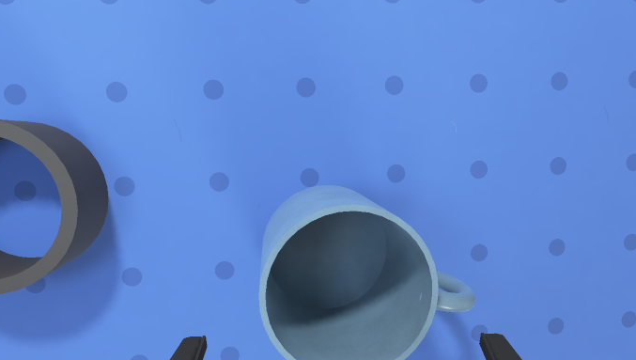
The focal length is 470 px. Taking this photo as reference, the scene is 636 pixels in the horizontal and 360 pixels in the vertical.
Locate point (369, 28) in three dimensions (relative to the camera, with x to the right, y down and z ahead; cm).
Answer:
(3.4, -9.8, 30.6)

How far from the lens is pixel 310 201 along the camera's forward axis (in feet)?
0.829

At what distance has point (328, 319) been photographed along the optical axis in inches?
11.67

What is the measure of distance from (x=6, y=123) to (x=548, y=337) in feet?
1.210

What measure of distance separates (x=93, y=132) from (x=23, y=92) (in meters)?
0.045

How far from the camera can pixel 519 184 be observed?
12.82 inches

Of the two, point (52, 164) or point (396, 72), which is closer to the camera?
point (52, 164)

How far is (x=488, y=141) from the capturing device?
0.321 metres

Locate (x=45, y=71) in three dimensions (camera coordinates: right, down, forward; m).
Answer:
(-0.164, -0.065, 0.289)

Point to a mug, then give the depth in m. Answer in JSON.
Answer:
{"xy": [349, 285], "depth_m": 0.315}

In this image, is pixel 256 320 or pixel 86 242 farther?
pixel 256 320

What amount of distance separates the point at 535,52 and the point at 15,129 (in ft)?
1.042

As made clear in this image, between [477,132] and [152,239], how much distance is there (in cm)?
22.6

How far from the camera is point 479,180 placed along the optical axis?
0.322 metres

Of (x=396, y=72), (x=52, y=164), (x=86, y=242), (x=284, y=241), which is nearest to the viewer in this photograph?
(x=284, y=241)

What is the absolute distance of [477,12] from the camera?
31.2 centimetres

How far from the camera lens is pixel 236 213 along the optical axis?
30.8cm

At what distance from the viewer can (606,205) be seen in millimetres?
334
